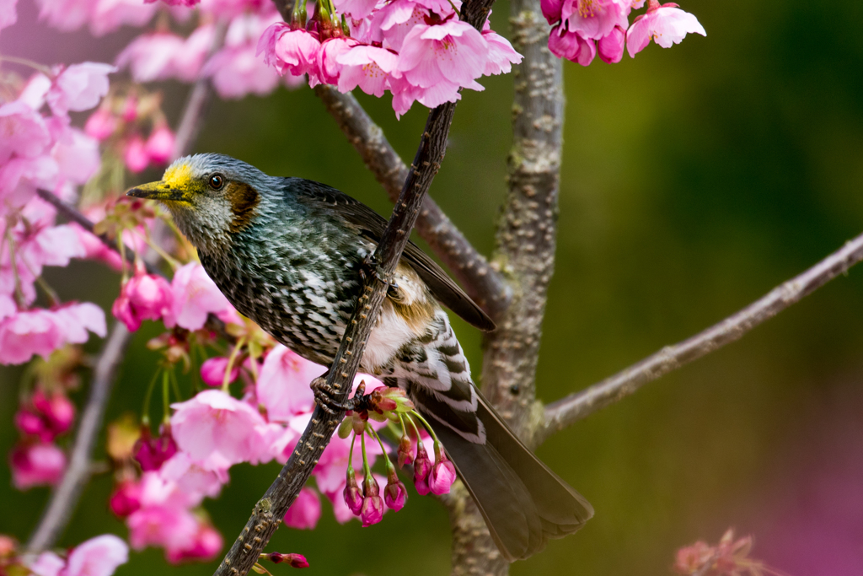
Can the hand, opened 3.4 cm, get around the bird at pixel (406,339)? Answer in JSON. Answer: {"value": false}
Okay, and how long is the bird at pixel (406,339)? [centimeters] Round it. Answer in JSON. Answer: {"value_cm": 26}
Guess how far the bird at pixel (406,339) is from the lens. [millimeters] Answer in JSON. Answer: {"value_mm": 584}
